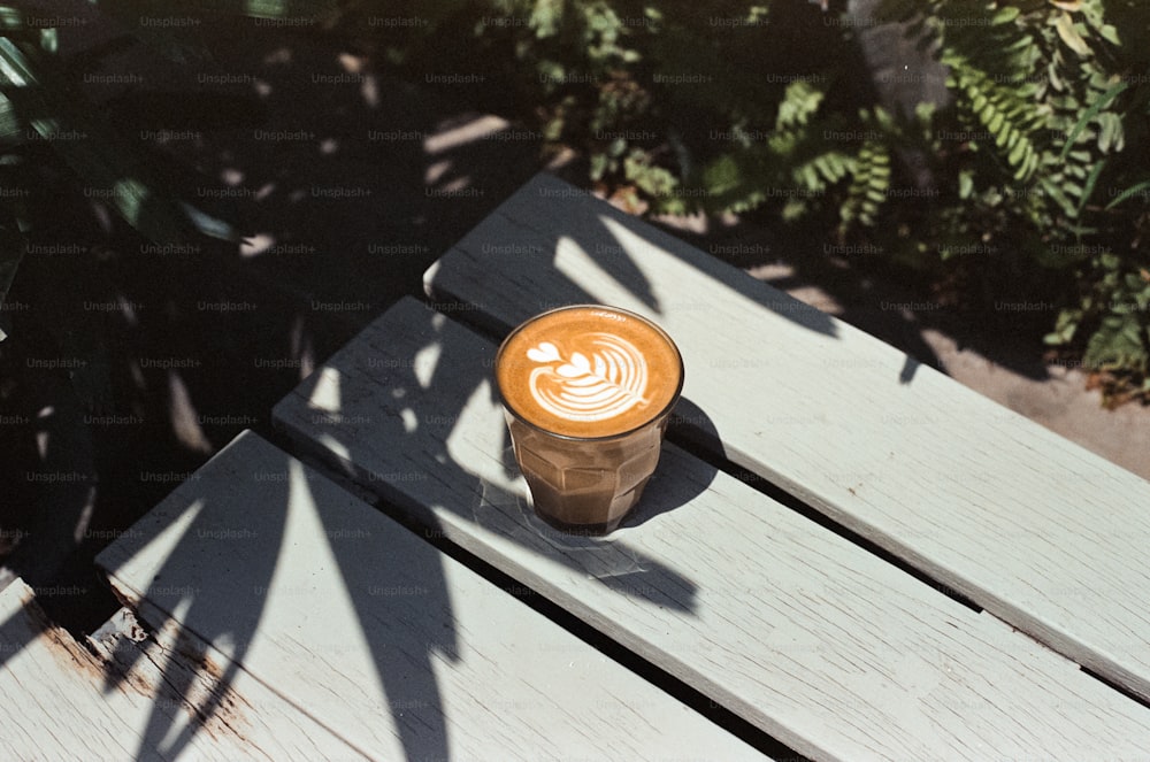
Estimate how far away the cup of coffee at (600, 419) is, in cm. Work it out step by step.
Opposite edges: (589, 304), (589, 535)
Physical span ≈ 10.9 cm
Apparent span = 535 - 304 = 231 px
Focal length ≈ 1440 px
Distance from the camera = focal length * physical span / apparent span = 1440 * 10.9 / 231 = 67.9 cm
